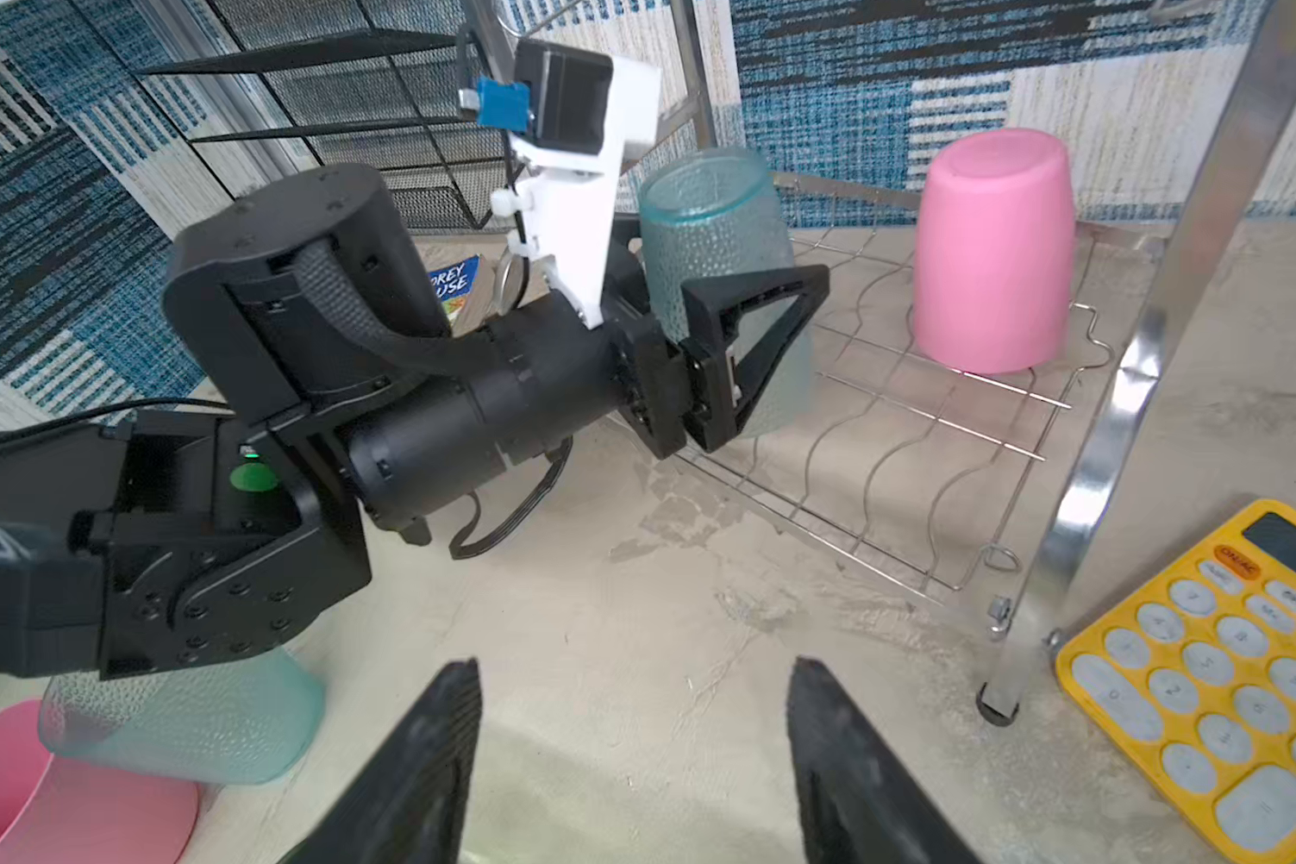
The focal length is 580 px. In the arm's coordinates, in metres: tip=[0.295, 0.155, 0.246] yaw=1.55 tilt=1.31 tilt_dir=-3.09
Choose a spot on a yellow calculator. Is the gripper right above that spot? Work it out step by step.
Yellow calculator: pixel (1266, 684)
Where the gripper would land: below the image
Error right in the image ≈ 0.217 m
Error up in the image ≈ 0.058 m
Image right, in the arm's axes = (cos(yaw), sin(yaw)) = (cos(1.55), sin(1.55)) = (0.021, 1.000)
Image up, in the arm's axes = (-sin(yaw), cos(yaw)) = (-1.000, 0.021)
Move = error right × image right + error up × image up = 0.217 × (0.021, 1.000) + 0.058 × (-1.000, 0.021) = (-0.053, 0.218) m
Target = tip + move = (0.295, 0.155) + (-0.053, 0.218) = (0.242, 0.373) m
Length of the move = √((-0.053)² + 0.218²) = 0.224 m
Lined up (within 0.02 m)? 0.224 ≥ 0.02, so no
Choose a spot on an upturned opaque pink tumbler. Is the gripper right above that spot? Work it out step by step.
Upturned opaque pink tumbler: pixel (992, 254)
Where the gripper would land: below the image
Error right in the image ≈ 0.160 m
Error up in the image ≈ 0.209 m
Image right, in the arm's axes = (cos(yaw), sin(yaw)) = (cos(1.55), sin(1.55)) = (0.021, 1.000)
Image up, in the arm's axes = (-sin(yaw), cos(yaw)) = (-1.000, 0.021)
Move = error right × image right + error up × image up = 0.160 × (0.021, 1.000) + 0.209 × (-1.000, 0.021) = (-0.206, 0.164) m
Target = tip + move = (0.295, 0.155) + (-0.206, 0.164) = (0.089, 0.319) m
Length of the move = √((-0.206)² + 0.164²) = 0.263 m
Lined up (within 0.02 m)? 0.263 ≥ 0.02, so no
